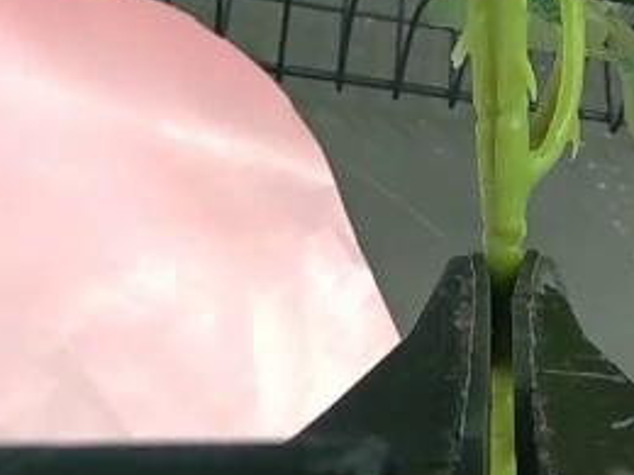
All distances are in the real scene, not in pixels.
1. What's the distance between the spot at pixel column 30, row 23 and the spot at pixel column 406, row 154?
Straight-line distance, the spot at pixel column 30, row 23 to the spot at pixel column 406, row 154: 7.0 inches.
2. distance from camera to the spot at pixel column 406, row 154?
From the viewpoint of this photo, the spot at pixel column 406, row 154 is 17.6 inches away.
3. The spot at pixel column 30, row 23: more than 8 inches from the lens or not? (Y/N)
Y.
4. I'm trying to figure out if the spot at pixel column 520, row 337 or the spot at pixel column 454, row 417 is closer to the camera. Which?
Depth-wise, of the spot at pixel column 520, row 337 and the spot at pixel column 454, row 417, the nearer is the spot at pixel column 454, row 417.
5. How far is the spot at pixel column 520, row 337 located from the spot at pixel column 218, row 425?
The spot at pixel column 218, row 425 lies at a distance from the spot at pixel column 520, row 337 of about 11.9 inches.
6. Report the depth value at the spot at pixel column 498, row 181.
The spot at pixel column 498, row 181 appears at a camera distance of 5.0 inches.
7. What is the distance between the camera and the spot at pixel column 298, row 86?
The camera depth at the spot at pixel column 298, row 86 is 17.9 inches.
